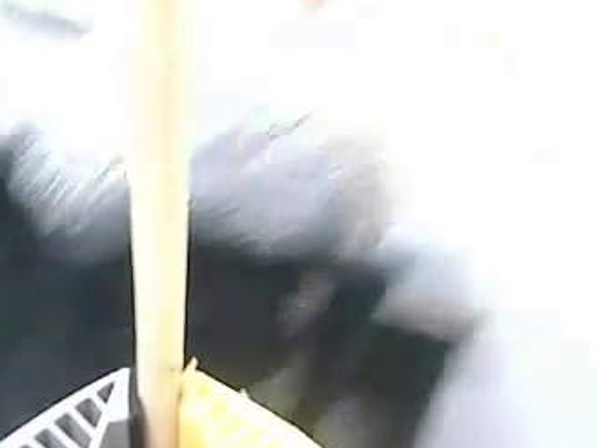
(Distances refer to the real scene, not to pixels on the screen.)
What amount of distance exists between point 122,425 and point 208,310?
0.519 m

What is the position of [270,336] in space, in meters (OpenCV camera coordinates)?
(-0.022, 0.090, 0.662)

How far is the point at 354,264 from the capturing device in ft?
2.094

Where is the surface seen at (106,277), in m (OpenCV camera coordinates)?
(-0.145, 0.041, 0.614)

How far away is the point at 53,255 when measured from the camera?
611 millimetres

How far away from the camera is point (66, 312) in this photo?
0.618 metres

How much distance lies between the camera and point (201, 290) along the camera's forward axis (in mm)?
611

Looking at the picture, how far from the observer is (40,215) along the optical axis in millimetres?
552

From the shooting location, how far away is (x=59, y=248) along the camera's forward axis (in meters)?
0.609

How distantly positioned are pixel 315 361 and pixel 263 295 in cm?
9.4

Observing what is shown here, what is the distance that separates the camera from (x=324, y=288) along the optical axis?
2.131 feet

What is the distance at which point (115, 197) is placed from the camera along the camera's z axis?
0.526 metres

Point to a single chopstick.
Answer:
(155, 181)

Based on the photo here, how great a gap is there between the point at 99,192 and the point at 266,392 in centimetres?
25.9
